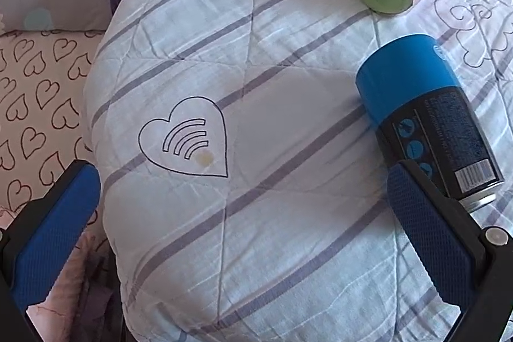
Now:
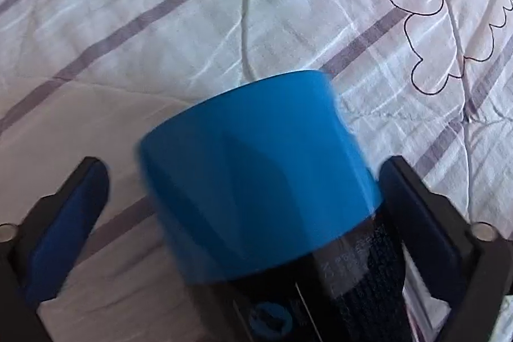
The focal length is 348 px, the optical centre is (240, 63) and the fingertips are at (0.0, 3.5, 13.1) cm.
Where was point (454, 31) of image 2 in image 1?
[483, 37]
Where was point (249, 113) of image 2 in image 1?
[407, 47]
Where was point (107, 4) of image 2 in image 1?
[302, 29]
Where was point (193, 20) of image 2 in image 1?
[352, 36]
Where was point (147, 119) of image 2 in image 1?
[339, 82]
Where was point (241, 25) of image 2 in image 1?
[376, 38]
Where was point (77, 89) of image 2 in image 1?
[295, 70]
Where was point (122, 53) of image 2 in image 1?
[318, 52]
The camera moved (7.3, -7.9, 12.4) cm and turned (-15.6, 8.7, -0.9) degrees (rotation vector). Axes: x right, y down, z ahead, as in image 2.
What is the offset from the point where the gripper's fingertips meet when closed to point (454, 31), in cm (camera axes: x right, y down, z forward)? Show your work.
Match in image 1: (483, 37)
Lens distortion: large, but it mostly cancels out here
Without the rotation = (483, 37) rotated by (15.6, -8.7, 0.9) degrees = (423, -53)
Disparity in y = -53 - 31 = -84 px
Pixels from centre = -53 - 63 = -116 px
Depth = (focal length * move down - pixels from centre * move ahead) / disparity = (348 * (-7.9) - (-116) * 12.4) / (-84) = (-2749.2 - (-1438.4)) / (-84) = -1310.8 / (-84) = 15.6 cm
Right of the camera ~ 11.1 cm
Down from the camera ~ -1.7 cm
From the fingertips = (right, down, depth) - fingertips = (11.1, -1.7, 15.6) - (0.0, 3.5, 13.1) = (11.1, -5.2, 2.5) cm
If I closed now, would that point be between the fingertips? no
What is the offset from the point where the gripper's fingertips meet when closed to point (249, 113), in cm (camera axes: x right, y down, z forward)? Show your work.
Match in image 1: (407, 47)
Lens distortion: large, but it mostly cancels out here
Without the rotation = (407, 47) rotated by (15.6, -8.7, 0.9) degrees = (353, -46)
Disparity in y = -46 - 113 = -159 px
Pixels from centre = -46 - 63 = -109 px
Depth = (focal length * move down - pixels from centre * move ahead) / disparity = (348 * (-7.9) - (-109) * 12.4) / (-159) = (-2749.2 - (-1351.6)) / (-159) = -1397.6 / (-159) = 8.8 cm
Right of the camera = (x - centre x) * depth / focal length = (249 - 240) * 8.8 / 348 = 0.2 cm
Down from the camera = (y - centre y) * depth / focal length = (113 - 63) * 8.8 / 348 = 1.3 cm
From the fingertips = (right, down, depth) - fingertips = (0.2, 1.3, 8.8) - (0.0, 3.5, 13.1) = (0.2, -2.2, -4.3) cm
If I closed now, would that point be between the fingertips? no
